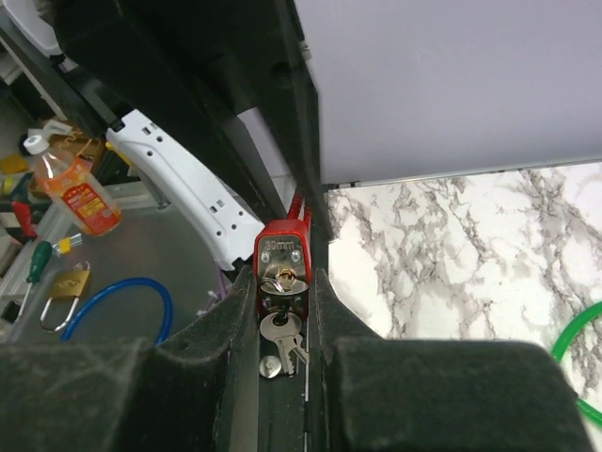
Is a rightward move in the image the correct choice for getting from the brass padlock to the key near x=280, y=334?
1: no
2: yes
2
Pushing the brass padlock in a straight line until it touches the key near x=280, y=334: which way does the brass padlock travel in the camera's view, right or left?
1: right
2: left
1
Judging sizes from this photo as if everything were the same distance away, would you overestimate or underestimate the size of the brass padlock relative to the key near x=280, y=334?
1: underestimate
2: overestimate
1
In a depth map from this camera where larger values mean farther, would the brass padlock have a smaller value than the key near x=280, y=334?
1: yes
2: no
2
